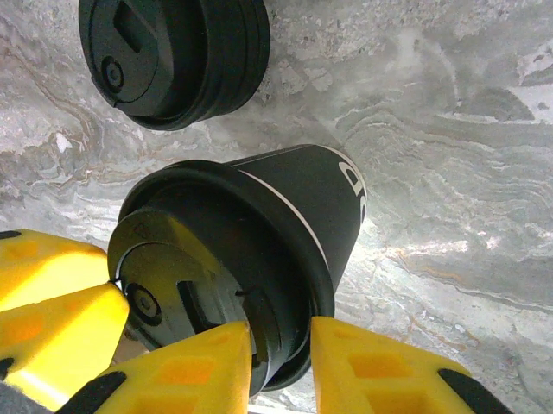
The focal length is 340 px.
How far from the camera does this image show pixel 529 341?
0.183m

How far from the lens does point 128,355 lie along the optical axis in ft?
1.142

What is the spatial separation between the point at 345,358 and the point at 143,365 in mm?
41

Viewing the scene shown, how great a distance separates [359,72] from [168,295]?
0.142 m

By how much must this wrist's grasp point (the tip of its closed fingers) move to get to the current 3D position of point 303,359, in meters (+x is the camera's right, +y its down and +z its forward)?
(0.008, 0.015, 0.019)

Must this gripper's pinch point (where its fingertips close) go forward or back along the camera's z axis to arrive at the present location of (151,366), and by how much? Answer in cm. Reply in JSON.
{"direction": "back", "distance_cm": 2.7}

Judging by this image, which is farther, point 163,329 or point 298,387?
point 298,387

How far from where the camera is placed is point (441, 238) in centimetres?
18.5

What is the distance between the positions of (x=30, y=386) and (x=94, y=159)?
0.246m

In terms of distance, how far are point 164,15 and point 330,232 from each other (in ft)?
0.372

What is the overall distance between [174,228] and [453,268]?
16.1cm

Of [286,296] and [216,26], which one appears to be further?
[216,26]

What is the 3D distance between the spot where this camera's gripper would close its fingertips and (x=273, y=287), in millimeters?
13

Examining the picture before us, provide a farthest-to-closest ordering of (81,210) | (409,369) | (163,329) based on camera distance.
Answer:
1. (81,210)
2. (163,329)
3. (409,369)

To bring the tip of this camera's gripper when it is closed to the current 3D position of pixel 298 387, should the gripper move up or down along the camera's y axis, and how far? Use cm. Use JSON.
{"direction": "down", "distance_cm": 11.7}

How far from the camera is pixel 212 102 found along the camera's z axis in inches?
6.93

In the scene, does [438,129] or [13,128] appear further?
[13,128]

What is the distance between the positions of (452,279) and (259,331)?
145 mm

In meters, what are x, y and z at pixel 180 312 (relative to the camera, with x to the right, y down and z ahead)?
(-0.032, 0.034, 0.110)

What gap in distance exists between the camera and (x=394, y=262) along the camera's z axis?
0.667 ft

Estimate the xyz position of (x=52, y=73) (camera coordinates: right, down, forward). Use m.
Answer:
(-0.192, -0.114, 0.284)

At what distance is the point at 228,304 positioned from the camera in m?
0.096

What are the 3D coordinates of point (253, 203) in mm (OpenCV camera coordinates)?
(-7, -1, 98)

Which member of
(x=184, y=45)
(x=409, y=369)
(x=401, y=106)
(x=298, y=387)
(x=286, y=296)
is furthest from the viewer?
(x=298, y=387)

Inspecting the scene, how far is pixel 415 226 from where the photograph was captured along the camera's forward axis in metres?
0.190

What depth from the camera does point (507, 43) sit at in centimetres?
14.3

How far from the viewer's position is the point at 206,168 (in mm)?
103
